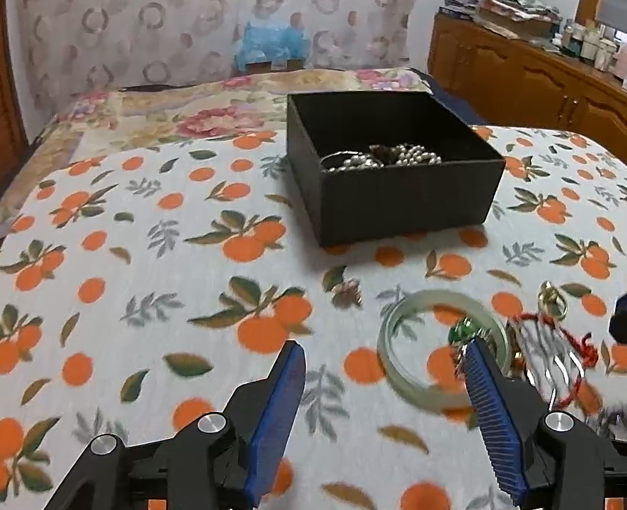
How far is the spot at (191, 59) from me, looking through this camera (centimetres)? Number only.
182.3
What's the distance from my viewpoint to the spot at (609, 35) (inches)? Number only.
50.8
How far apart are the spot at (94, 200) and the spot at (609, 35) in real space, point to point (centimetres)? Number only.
222.4
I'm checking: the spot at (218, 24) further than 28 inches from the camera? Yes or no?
Yes.
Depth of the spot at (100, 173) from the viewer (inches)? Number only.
12.4
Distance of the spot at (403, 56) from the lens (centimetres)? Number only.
204.0
